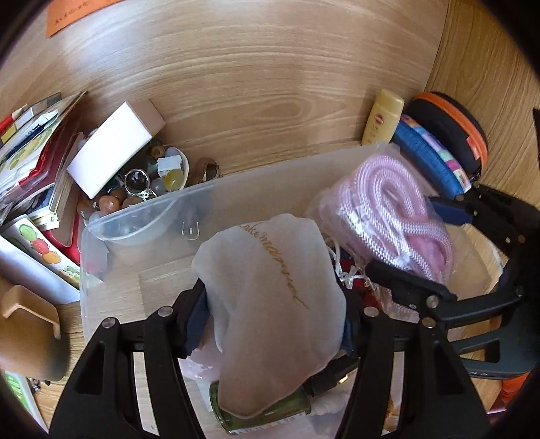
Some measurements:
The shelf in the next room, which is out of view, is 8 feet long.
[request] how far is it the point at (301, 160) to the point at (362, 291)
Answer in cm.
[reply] 10.1
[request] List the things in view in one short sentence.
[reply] There is a clear bin, a pale pouch, a pink bundle in clear wrapping, a yellow tube, a white box, a stack of books or papers, and a black gripper.
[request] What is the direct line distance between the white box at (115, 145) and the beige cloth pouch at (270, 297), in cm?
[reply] 13.2
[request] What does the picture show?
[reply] A black robotic gripper reaches into a clear plastic bin holding a pale cloth pouch and other items on a wooden surface.
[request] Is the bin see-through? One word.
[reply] Yes
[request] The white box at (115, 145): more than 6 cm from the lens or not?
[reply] yes
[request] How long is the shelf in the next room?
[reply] 8 feet
